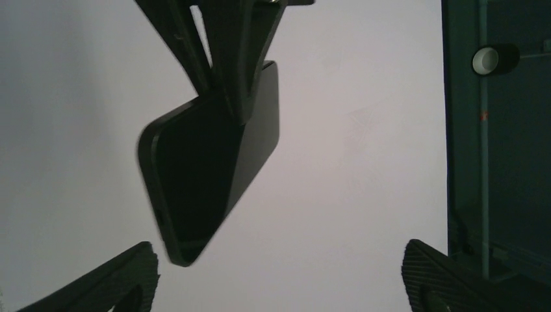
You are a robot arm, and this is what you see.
- How far forward, along the gripper's axis, is the black phone seen at column 203, row 153 from the tips of the jaws, in meters? Round it.
= 0.04
- gripper has to go right for the black phone seen at column 203, row 153?
= No.
